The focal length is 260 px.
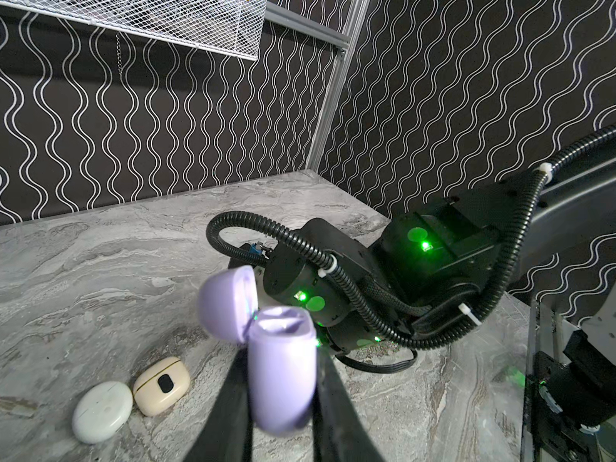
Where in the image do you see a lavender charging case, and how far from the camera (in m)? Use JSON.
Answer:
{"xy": [280, 372], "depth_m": 0.070}

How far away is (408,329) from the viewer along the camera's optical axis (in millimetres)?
196

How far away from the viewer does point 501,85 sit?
2.019 ft

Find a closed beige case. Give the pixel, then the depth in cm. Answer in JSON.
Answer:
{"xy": [161, 385], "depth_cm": 27.5}

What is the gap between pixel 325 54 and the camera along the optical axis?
790 mm

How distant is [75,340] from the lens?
0.975 ft

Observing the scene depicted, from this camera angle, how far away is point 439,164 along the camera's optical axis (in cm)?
74.3

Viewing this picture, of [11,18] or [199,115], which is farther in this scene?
[199,115]

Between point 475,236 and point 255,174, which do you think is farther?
point 255,174

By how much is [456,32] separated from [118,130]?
2.627 ft

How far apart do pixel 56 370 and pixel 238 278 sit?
34.6 centimetres

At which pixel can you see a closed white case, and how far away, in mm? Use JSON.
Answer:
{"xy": [102, 412], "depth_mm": 246}

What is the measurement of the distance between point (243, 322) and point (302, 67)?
821 millimetres

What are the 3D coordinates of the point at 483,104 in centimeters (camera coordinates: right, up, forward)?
(41.7, 28.6, 64.6)

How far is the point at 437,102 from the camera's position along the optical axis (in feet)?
2.313

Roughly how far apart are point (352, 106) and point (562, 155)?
745 mm

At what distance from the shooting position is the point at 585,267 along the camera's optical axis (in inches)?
24.62

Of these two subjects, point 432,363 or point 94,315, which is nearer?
point 94,315

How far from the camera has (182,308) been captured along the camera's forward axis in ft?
1.232

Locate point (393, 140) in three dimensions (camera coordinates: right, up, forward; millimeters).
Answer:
(257, 262, 807)
